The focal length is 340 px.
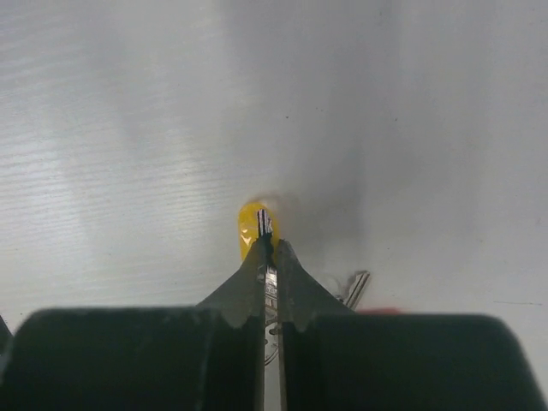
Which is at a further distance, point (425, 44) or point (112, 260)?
point (112, 260)

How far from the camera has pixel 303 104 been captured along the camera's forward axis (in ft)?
0.445

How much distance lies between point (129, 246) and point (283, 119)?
0.097 metres

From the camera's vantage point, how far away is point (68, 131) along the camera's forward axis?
0.143 metres

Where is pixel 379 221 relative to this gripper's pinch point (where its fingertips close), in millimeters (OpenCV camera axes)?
(50, -12, 5)

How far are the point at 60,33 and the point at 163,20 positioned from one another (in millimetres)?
42

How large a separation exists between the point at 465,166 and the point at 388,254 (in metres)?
0.052

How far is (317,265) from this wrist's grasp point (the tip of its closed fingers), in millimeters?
28

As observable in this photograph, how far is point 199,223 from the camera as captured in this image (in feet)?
0.516

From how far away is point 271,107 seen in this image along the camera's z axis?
13.7 cm

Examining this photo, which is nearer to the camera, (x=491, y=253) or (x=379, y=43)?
(x=379, y=43)

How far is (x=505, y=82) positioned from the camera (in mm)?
130

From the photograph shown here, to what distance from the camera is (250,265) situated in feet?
0.361

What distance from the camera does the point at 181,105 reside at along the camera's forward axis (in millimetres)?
138

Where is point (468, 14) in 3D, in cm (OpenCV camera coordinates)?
(7.1, -7.2, 12.2)

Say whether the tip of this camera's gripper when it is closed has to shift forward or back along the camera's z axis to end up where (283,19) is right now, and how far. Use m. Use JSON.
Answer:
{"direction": "back", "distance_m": 0.025}

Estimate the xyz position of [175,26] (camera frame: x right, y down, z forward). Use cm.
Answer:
(-3.8, -7.0, 12.7)

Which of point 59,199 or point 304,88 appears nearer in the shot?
point 304,88

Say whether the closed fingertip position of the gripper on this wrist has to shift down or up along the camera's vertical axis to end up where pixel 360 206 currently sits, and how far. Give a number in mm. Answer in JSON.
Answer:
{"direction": "up", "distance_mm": 19}

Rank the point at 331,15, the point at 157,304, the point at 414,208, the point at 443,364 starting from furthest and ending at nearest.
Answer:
the point at 157,304 → the point at 414,208 → the point at 331,15 → the point at 443,364

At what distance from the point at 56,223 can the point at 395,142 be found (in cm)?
16.2

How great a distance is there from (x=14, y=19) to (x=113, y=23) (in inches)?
1.51

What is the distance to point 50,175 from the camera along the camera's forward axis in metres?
0.151

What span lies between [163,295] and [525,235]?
0.589ft

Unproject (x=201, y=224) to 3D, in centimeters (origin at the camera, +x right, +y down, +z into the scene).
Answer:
(-3.5, 0.7, 15.8)

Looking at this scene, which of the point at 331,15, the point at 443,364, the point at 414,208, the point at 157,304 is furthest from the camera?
the point at 157,304

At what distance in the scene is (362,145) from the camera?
141 mm
